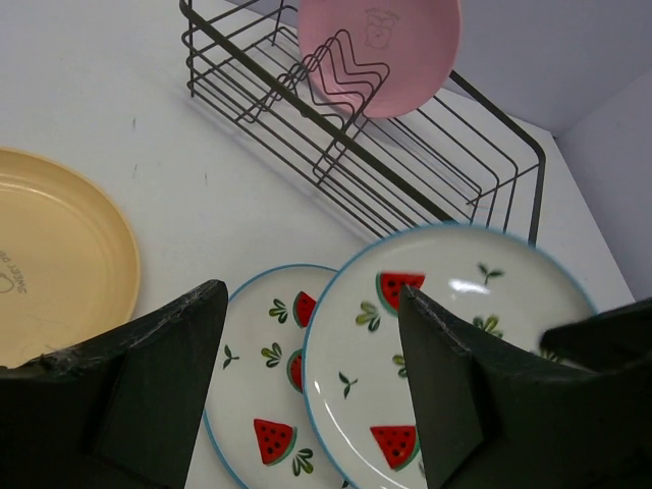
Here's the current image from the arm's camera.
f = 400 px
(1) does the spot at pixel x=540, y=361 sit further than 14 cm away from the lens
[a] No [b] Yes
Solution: [a] No
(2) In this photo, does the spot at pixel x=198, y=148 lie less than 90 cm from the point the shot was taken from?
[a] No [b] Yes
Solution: [b] Yes
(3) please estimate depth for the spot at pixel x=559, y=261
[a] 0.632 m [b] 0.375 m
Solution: [a] 0.632 m
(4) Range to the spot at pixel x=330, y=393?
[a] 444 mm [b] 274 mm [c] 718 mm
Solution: [b] 274 mm
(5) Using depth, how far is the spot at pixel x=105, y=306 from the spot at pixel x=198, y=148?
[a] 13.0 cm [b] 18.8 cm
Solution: [b] 18.8 cm
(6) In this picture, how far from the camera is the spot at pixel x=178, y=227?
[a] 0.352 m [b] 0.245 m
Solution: [a] 0.352 m
